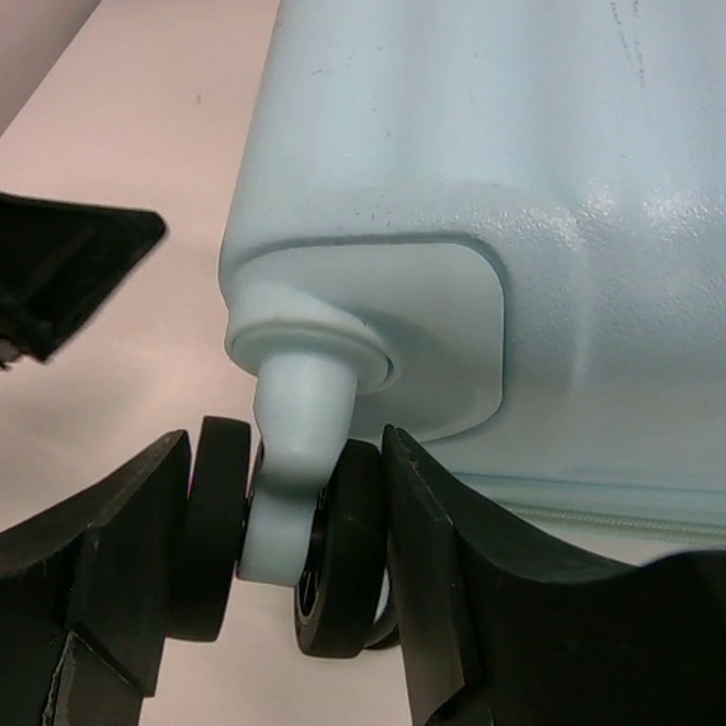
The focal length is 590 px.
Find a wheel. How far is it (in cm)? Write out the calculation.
Pixel: (338, 590)
Opposite edges: (326, 656), (363, 443)
Span in the image = √((363 − 326)² + (656 − 443)²) = 216 px
Real span ≈ 4.8 cm
Distance = focal length × real span / span in the image = 590 × 4.8 / 216 = 13.1 cm
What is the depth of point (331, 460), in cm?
13.3
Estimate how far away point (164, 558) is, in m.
0.12
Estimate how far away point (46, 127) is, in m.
0.62
